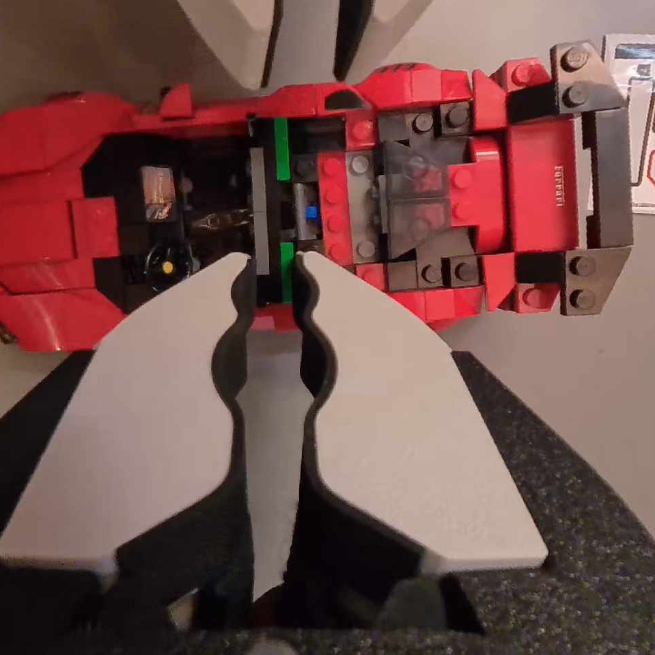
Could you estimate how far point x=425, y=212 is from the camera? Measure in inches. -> 5.6 inches.
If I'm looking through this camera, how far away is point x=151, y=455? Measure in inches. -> 3.0 inches.
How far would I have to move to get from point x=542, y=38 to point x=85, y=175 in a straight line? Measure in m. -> 0.142 metres.
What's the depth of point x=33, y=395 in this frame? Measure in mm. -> 82 millimetres.
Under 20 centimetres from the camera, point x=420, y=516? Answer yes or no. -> Yes.
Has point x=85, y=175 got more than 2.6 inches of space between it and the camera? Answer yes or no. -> Yes.
